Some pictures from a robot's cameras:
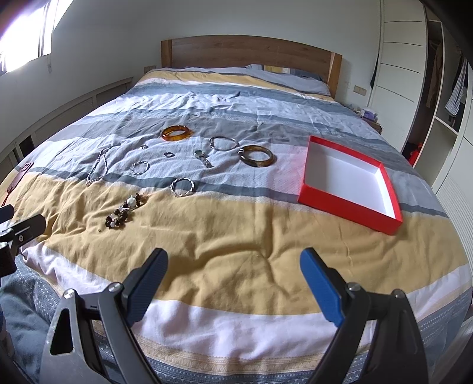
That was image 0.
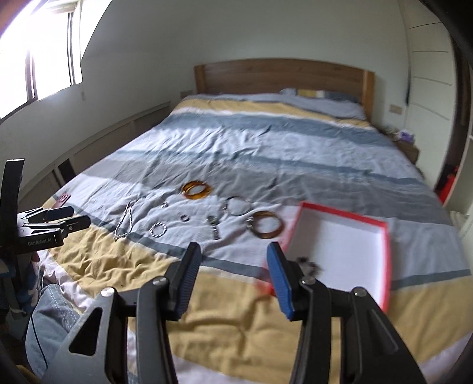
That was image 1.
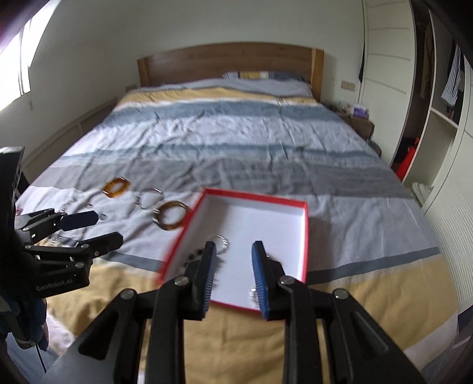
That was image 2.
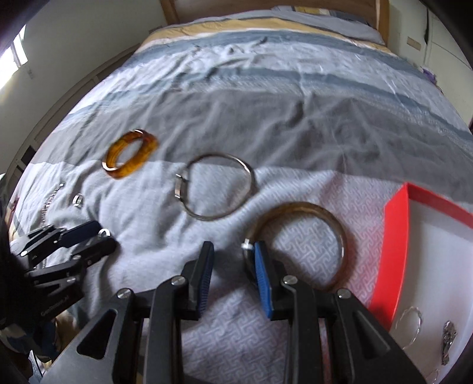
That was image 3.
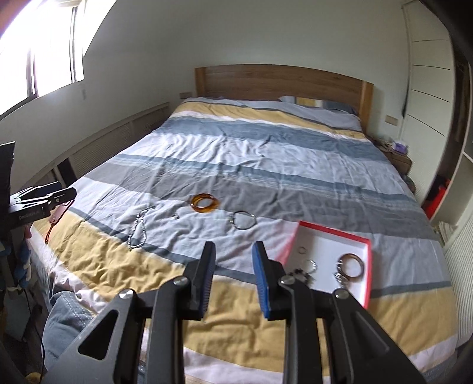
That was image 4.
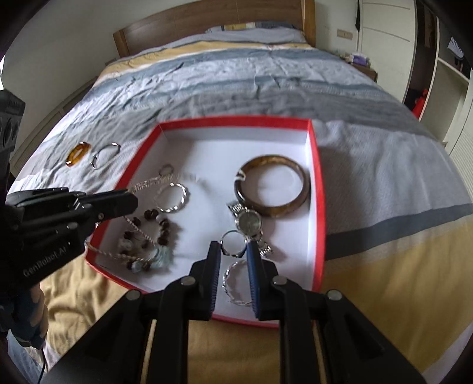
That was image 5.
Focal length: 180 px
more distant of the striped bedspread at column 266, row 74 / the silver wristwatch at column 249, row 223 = striped bedspread
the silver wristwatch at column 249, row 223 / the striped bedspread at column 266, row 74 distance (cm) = 46.0
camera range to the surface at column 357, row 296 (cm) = 10.9
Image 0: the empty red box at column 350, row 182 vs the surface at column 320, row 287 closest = surface at column 320, row 287
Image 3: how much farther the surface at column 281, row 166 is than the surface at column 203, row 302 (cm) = 7.9
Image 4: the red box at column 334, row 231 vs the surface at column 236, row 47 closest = red box at column 334, row 231
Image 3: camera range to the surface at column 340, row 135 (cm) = 16.3
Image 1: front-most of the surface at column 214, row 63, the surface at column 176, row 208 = surface at column 176, row 208
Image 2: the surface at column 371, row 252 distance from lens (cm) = 26.2
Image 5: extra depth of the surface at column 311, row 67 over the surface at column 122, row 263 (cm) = 32.2
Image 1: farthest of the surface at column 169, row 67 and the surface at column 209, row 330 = surface at column 169, row 67
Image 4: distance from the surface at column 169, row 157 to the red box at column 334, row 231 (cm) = 73.9
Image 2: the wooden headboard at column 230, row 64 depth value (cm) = 134.2
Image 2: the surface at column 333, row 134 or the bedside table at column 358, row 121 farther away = bedside table at column 358, row 121
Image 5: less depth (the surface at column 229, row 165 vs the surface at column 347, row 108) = surface at column 229, row 165
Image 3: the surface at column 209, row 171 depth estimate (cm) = 16.5
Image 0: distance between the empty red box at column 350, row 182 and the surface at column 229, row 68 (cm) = 146.0
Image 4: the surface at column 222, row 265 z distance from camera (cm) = 38.5
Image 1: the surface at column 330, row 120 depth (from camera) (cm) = 109.4
